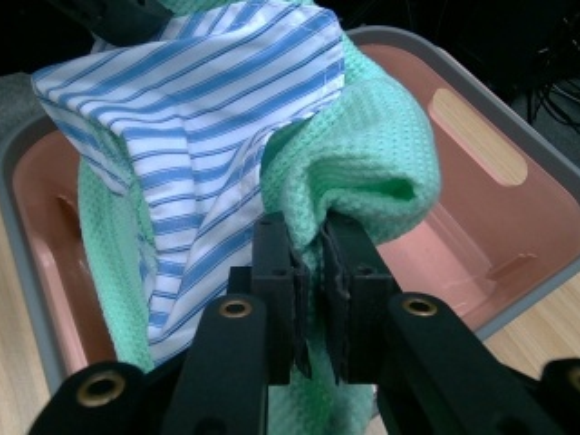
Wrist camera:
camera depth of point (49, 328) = 14.0 centimeters.
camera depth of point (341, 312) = 7.8 centimeters.
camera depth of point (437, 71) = 27.2 centimeters.
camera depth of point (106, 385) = 5.7 centimeters.
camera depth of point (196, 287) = 10.5 centimeters.
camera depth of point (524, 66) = 129.5 centimeters.
